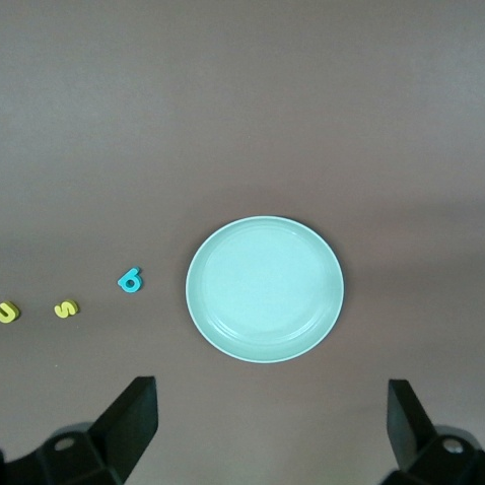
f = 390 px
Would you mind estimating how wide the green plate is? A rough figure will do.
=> 8 in
